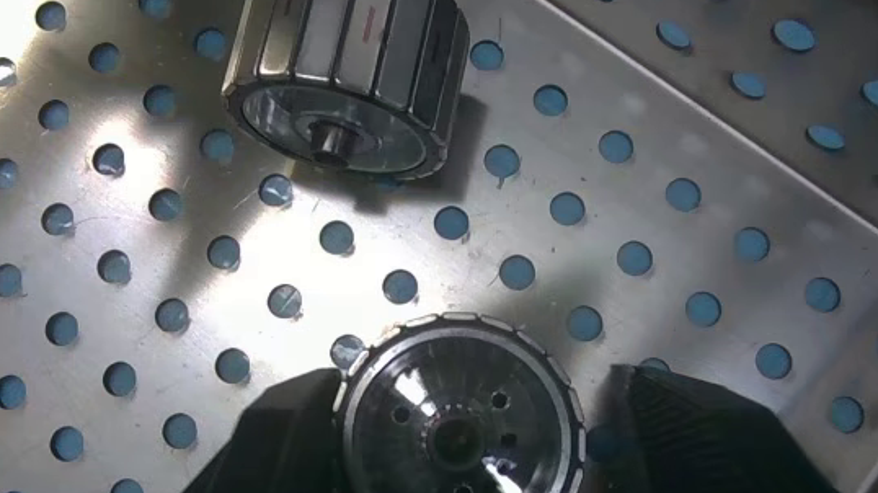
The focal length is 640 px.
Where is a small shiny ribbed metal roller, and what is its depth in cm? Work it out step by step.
Position in the image: (346, 61)
Opposite edges: (237, 33), (460, 83)
Apparent size = sqrt((460 - 237)^2 + (83 - 33)^2) = 229 px
Actual size ≈ 3.4 cm
Distance = focal length * actual size / apparent size = 640 * 3.4 / 229 = 9.5 cm
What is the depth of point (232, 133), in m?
0.12
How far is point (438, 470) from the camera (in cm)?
9.5
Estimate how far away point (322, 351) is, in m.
0.11
